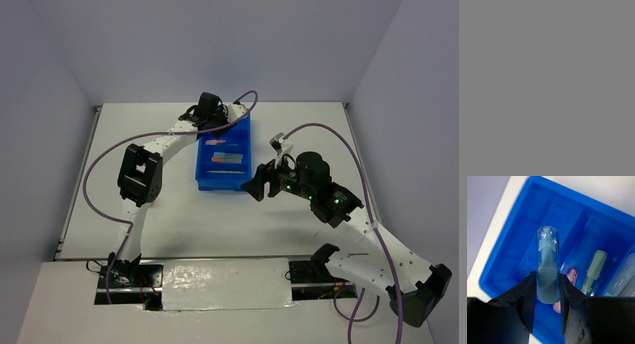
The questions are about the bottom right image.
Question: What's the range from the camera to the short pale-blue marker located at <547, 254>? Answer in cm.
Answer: Approximately 13.5 centimeters.

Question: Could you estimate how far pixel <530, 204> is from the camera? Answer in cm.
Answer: The camera is 22.3 centimeters from pixel <530, 204>.

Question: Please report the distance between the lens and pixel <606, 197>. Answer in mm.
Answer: The camera is 239 millimeters from pixel <606, 197>.

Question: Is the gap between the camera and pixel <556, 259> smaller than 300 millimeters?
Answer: yes

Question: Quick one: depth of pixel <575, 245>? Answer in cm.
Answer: Close to 25.2 centimeters.

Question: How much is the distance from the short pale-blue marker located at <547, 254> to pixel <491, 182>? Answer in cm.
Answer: Best guess: 25.7 centimeters.

